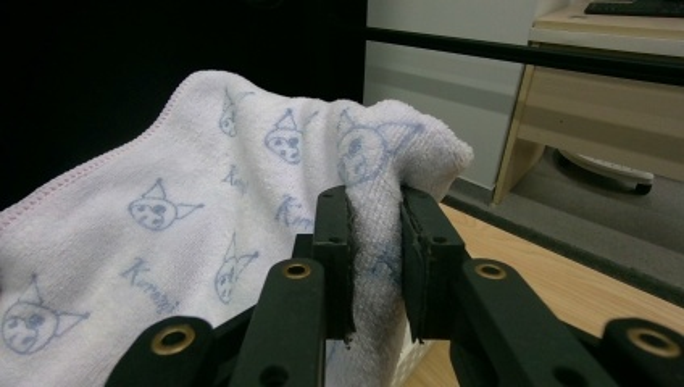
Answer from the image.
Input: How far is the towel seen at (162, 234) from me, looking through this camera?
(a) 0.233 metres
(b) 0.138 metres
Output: b
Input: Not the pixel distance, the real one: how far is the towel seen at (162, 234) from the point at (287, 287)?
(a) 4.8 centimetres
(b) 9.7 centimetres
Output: b
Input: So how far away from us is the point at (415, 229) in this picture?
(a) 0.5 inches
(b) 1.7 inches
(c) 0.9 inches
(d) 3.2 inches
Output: d
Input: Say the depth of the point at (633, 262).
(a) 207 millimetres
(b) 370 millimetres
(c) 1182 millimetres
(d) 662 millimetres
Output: c
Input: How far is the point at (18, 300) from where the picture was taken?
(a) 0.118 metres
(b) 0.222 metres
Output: a
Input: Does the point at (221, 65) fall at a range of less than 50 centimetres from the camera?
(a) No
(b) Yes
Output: a
